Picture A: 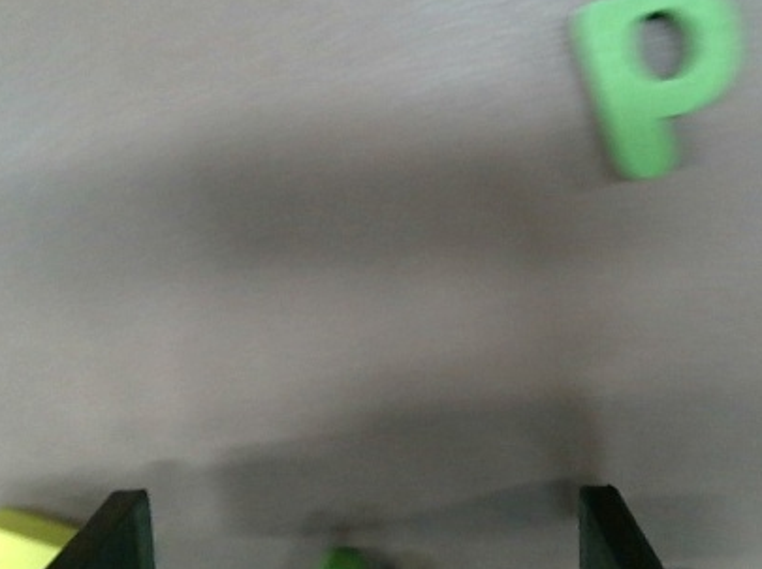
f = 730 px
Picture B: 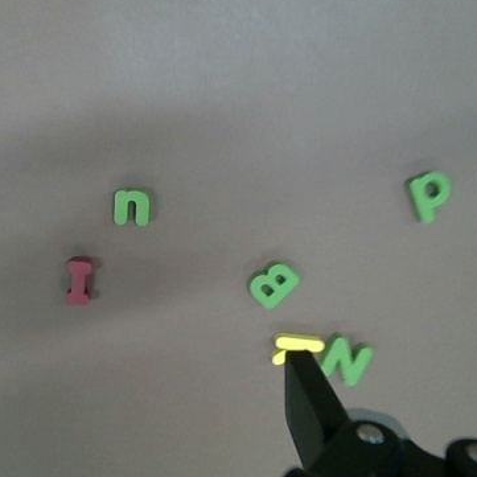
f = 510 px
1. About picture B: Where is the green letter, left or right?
left
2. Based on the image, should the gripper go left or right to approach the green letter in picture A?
right
